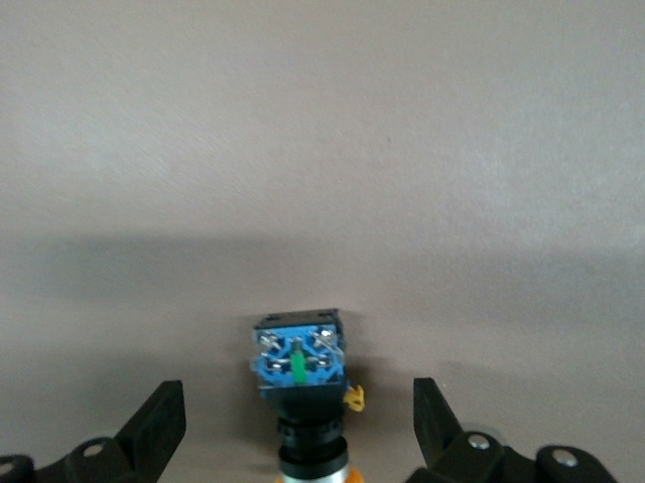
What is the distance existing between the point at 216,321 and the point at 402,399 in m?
0.092

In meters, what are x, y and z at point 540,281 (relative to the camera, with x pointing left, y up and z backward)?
(-0.094, -0.017, -0.169)

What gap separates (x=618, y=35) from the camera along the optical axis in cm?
16.1

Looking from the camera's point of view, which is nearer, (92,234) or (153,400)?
(153,400)

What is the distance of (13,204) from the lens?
0.185 m

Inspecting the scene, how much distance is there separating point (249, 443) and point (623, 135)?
0.215 m

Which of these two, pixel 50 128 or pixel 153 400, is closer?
pixel 153 400

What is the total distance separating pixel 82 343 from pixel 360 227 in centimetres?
14.4

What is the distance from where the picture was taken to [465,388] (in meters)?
0.175

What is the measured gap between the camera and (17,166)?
184mm

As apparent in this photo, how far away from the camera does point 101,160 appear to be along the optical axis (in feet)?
0.593

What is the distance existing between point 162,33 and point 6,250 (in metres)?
0.128

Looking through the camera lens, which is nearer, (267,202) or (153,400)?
(153,400)

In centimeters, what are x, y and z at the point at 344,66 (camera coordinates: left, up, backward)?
(-0.9, 7.8, -17.1)

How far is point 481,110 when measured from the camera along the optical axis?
0.548 ft

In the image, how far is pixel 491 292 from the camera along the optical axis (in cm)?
17.1

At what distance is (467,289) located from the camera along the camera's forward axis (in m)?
0.172

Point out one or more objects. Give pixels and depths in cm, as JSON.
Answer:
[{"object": "button", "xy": [301, 377], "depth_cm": 15.1}]
